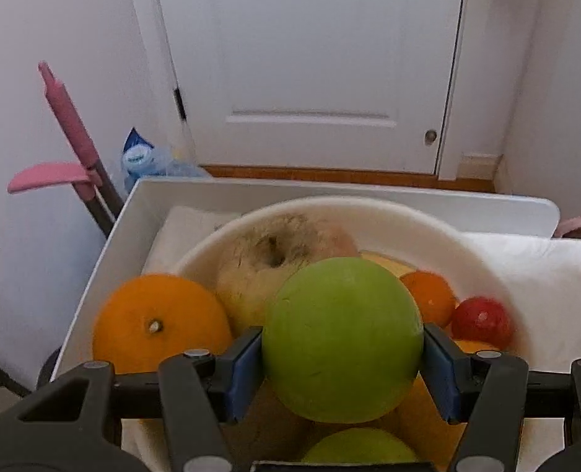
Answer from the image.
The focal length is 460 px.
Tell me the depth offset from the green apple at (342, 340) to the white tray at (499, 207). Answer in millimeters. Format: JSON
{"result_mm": 143}
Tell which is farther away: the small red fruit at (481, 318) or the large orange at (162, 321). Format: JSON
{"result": "small red fruit"}
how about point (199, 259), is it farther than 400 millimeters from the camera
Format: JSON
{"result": false}
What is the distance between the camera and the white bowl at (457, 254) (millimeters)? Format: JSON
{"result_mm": 242}
